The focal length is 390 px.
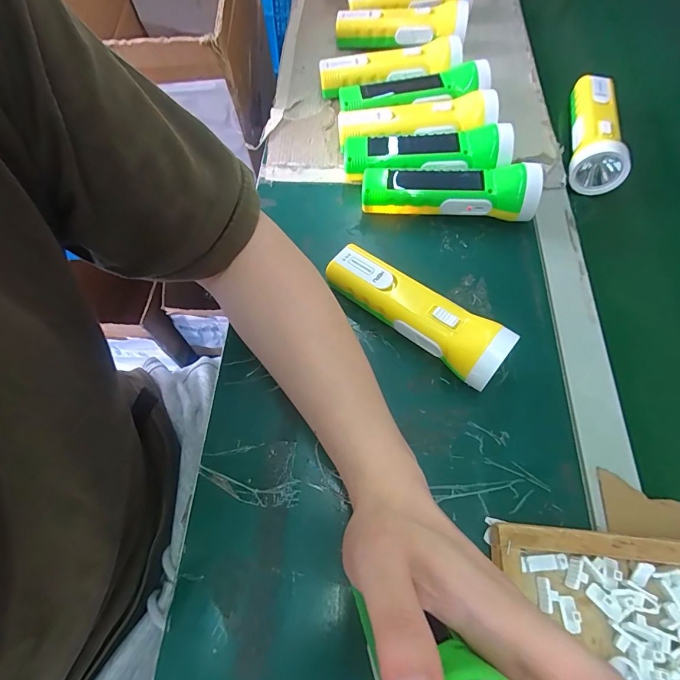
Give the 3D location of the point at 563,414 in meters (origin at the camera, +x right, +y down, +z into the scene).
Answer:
(0.182, 0.060, 0.318)

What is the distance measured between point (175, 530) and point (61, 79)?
1.120ft

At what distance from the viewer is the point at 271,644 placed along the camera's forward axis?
10.11 inches

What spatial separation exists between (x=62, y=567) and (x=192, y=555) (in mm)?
79

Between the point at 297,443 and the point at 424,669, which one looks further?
the point at 297,443

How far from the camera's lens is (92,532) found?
252 millimetres

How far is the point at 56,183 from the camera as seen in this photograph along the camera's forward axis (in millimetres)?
210

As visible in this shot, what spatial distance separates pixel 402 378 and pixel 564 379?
0.453ft

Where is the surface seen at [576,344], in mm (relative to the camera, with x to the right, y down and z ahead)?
(209, 4, 344)

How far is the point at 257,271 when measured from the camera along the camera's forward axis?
10.97 inches

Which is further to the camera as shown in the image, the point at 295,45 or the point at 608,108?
the point at 295,45

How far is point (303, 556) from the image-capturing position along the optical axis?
277 mm

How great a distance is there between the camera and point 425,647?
0.126 metres

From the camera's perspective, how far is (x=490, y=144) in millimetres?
387

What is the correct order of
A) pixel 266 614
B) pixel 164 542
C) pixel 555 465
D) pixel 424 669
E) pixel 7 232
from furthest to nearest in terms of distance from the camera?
pixel 164 542 → pixel 555 465 → pixel 266 614 → pixel 7 232 → pixel 424 669

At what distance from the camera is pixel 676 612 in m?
0.250

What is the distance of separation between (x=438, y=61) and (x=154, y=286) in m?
0.691

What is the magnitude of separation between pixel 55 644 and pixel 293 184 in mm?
433

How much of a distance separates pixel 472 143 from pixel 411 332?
21.6cm

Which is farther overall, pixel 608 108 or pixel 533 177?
pixel 608 108

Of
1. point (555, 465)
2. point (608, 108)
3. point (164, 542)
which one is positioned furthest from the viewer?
point (608, 108)

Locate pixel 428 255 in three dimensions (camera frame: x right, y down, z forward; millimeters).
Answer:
(88, -84, 386)

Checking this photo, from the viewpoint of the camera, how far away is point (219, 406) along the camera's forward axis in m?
0.325
